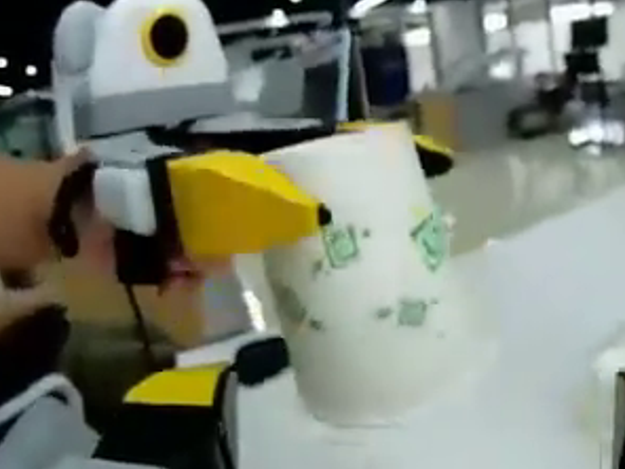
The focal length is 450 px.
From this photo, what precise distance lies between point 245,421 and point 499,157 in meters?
4.762

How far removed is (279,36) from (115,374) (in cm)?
577.0

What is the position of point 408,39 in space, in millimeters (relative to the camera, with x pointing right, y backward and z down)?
(1142, -5156, -2450)

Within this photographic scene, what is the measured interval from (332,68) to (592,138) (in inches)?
181.25

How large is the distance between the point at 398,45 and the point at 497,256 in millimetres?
5149

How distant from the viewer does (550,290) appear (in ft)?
1.849

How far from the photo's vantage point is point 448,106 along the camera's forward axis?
4635 millimetres

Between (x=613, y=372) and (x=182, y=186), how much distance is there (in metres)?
0.326

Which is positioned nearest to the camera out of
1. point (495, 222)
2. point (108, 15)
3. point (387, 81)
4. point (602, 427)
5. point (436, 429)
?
point (108, 15)

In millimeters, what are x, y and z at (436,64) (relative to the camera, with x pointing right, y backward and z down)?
(1502, -5169, -2130)

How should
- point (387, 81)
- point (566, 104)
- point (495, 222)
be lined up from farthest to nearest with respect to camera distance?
point (387, 81)
point (566, 104)
point (495, 222)

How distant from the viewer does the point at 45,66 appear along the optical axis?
4774 millimetres

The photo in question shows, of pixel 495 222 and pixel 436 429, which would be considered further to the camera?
pixel 495 222

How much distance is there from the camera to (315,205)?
10.4 centimetres

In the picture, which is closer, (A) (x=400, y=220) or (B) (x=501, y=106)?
(A) (x=400, y=220)

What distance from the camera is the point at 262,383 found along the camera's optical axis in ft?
1.748

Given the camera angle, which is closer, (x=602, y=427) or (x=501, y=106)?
(x=602, y=427)

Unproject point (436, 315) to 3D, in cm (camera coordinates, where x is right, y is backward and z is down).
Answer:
(3.3, -12.0, 2.3)

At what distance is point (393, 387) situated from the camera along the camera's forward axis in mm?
117

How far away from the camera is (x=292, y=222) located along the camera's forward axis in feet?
0.351

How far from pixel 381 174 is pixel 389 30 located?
574.3cm

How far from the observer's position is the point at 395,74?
17.449 feet

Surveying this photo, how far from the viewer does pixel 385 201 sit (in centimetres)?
11.6
